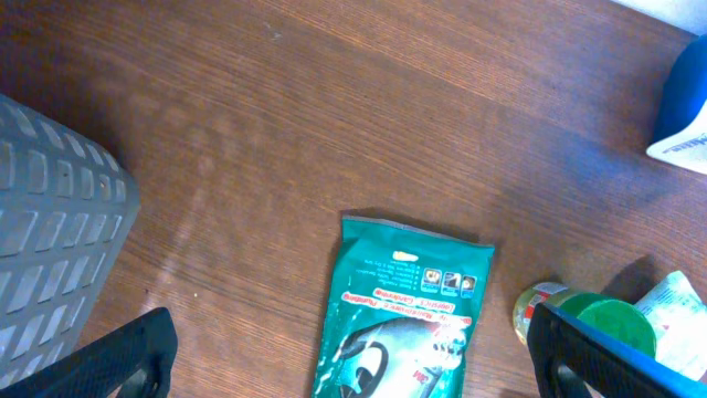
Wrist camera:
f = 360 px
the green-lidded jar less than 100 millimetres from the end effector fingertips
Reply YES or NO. NO
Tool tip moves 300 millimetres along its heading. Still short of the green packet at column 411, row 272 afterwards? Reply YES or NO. NO
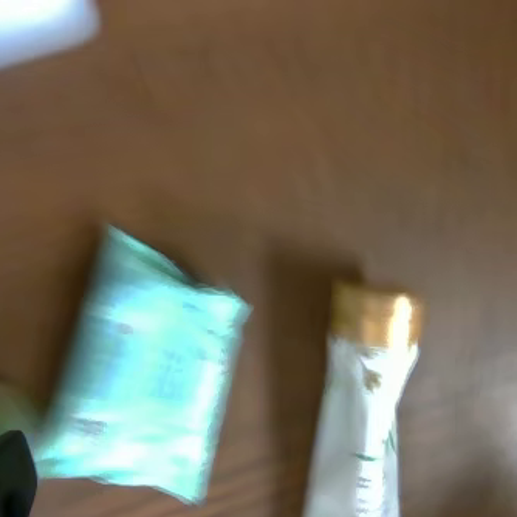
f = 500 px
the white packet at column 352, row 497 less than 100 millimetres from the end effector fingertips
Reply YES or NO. NO
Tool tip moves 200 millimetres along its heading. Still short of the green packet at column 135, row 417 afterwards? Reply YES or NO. NO
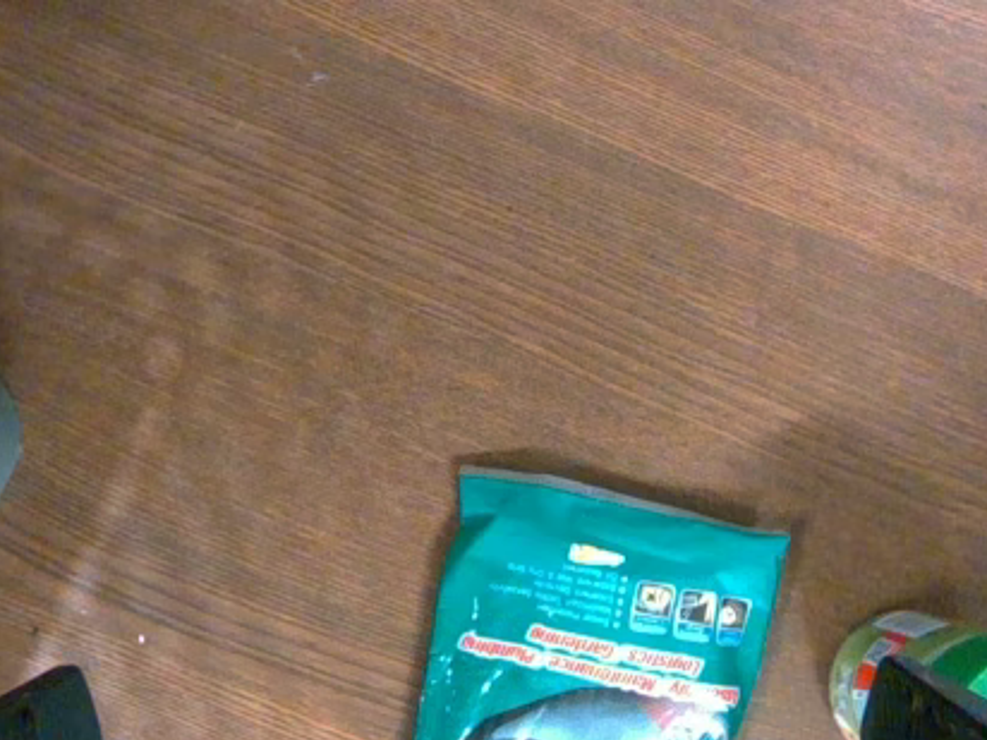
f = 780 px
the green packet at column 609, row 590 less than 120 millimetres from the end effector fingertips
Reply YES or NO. NO
